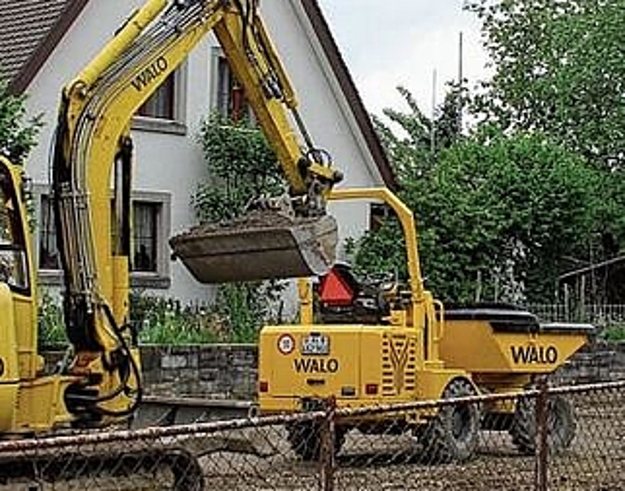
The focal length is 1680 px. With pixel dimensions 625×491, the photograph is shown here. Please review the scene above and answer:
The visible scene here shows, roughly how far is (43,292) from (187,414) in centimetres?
658

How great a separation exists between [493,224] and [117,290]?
17.4 meters

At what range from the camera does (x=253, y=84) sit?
1501cm

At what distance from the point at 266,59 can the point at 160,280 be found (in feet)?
37.1

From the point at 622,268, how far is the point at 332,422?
30.2m

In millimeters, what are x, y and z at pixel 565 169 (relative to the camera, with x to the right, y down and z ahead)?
(4713, -1408, 31205)

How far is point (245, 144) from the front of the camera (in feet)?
87.6

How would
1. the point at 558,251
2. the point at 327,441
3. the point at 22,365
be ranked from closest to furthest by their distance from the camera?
the point at 327,441 → the point at 22,365 → the point at 558,251

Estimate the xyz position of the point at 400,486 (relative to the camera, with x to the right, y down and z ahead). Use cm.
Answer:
(76, 207, 1432)

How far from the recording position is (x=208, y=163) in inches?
1072

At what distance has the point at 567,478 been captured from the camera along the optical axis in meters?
14.1

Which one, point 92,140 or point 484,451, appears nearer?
point 92,140

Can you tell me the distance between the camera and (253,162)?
26769 millimetres

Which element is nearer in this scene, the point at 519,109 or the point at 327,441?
the point at 327,441

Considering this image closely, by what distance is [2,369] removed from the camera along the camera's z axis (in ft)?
39.3

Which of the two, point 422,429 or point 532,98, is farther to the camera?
point 532,98

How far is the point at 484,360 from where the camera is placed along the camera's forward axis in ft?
59.0

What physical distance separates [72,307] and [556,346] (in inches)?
290

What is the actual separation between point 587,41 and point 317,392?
2086 cm

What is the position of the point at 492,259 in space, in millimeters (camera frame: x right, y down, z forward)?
(3286, 247, 30635)

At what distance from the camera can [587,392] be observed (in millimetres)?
9385

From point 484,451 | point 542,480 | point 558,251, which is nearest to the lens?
point 542,480

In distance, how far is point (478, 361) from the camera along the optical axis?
1801 cm
